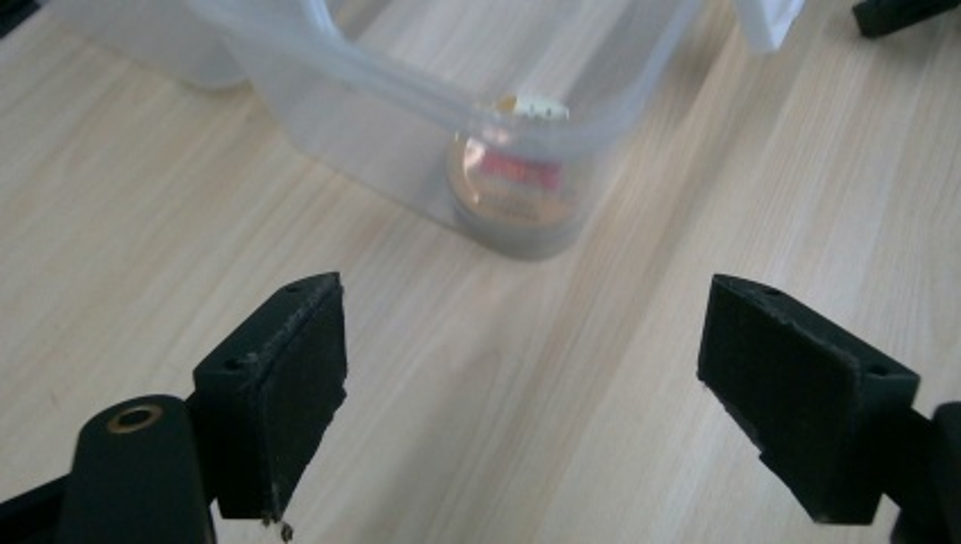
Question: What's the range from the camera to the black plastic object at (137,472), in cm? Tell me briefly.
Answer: About 6.4 centimetres.

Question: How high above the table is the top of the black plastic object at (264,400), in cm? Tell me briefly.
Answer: It reaches 14.0 centimetres.

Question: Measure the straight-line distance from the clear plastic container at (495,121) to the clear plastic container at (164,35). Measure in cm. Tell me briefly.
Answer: 27.2 centimetres

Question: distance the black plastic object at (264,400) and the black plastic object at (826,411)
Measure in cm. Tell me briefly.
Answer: The distance is about 9.3 centimetres.

